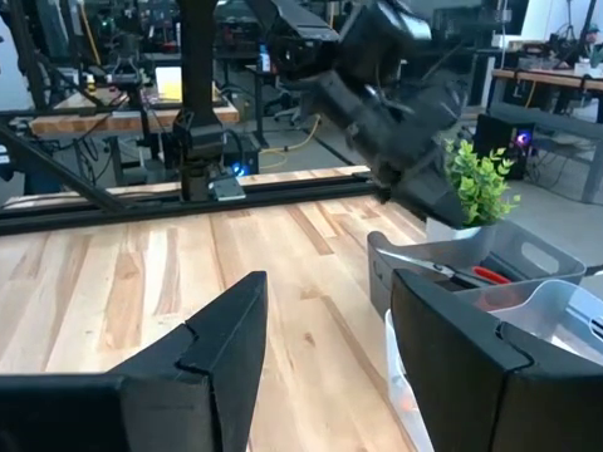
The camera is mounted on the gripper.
From the camera's point of view, which is nearer: the spot at pixel (347, 358) or the spot at pixel (474, 199)? Reply in plain English.
Depth-wise, of the spot at pixel (347, 358) and the spot at pixel (474, 199), the nearer is the spot at pixel (347, 358).
How far is the spot at pixel (469, 418) from where the picture was taken in centimeters? Reply in plain English.
The spot at pixel (469, 418) is at a depth of 6.8 centimeters.
Are the camera and the spot at pixel (373, 34) less than 70 centimeters apart? (Y/N)
Y.
Which has the larger distance to the camera, the spot at pixel (146, 141) or the spot at pixel (457, 401)? Reply in plain English.
When the spot at pixel (146, 141) and the spot at pixel (457, 401) are compared by camera distance, the farther is the spot at pixel (146, 141).
distance from camera to the spot at pixel (304, 204) in centimeters? Reply in plain English.
The distance from the camera to the spot at pixel (304, 204) comes out to 77.4 centimeters.
Using depth, how far is the spot at pixel (347, 358) from the spot at pixel (373, 34) in centimeters? Reply in plain English.
A straight line from the spot at pixel (347, 358) to the spot at pixel (373, 34) would be 30.8 centimeters long.
